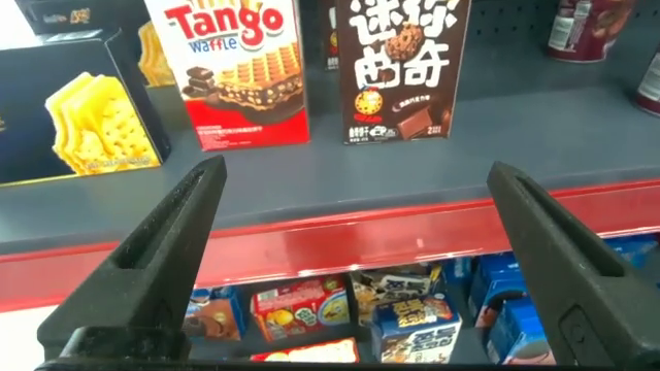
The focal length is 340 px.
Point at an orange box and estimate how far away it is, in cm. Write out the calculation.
Location: (301, 307)
Endpoints: (256, 319), (346, 296)
Apparent size = sqrt((346 - 256)^2 + (319 - 296)^2) = 93 px
Actual size ≈ 15.4 cm
Depth = focal length * actual size / apparent size = 340 * 15.4 / 93 = 56.3 cm
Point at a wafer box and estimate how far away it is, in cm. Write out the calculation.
Location: (80, 129)
Endpoints: (69, 33), (85, 174)
Apparent size = sqrt((85 - 69)^2 + (174 - 33)^2) = 142 px
Actual size ≈ 11.2 cm
Depth = focal length * actual size / apparent size = 340 * 11.2 / 142 = 26.8 cm
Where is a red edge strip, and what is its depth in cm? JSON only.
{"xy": [333, 243], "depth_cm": 23.5}
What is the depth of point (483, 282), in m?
0.54
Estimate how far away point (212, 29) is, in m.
0.23
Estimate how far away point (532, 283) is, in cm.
9.8
